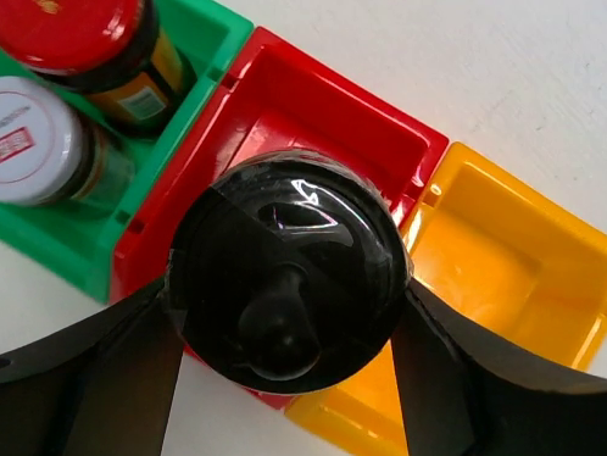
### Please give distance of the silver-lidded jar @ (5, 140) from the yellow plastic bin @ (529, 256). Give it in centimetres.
30.3

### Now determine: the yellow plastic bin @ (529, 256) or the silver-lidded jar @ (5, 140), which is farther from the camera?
yellow plastic bin

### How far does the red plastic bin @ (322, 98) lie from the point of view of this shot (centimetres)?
26.5

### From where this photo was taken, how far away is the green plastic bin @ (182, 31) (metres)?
0.278

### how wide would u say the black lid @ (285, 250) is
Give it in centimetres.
6.0

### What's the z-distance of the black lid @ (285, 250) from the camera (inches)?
4.4

